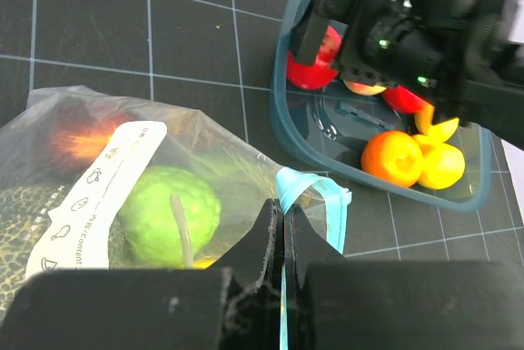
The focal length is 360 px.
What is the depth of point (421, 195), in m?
0.436
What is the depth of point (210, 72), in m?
0.414
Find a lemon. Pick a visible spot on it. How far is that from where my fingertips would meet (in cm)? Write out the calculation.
Where the fingertips would meet: at (283, 211), depth: about 14.9 cm
Lemon: at (442, 166), depth: about 49.5 cm
Ahead = object depth - fingertip depth = 49.5 - 14.9 = 34.6 cm
Right of the fingertips: about 21.4 cm
Down from the fingertips: about -1.9 cm
Total distance = sqrt(ahead^2 + right^2 + down^2) = sqrt(34.6^2 + 21.4^2 + (-1.9)^2) = 40.7 cm
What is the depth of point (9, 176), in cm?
28.3
